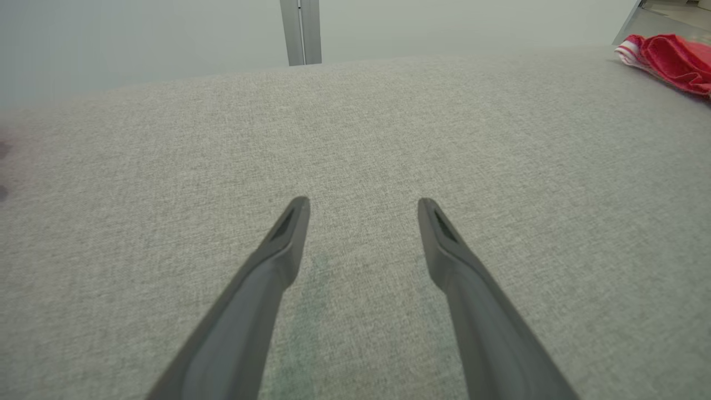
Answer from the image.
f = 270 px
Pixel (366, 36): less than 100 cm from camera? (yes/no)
Yes.

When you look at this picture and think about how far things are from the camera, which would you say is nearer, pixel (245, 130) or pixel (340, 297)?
Pixel (340, 297).

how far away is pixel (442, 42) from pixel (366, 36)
19.7 cm.

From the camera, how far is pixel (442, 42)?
64.7 cm.

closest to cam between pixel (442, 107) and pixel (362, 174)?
Pixel (362, 174).

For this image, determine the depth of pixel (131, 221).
13.6 cm.

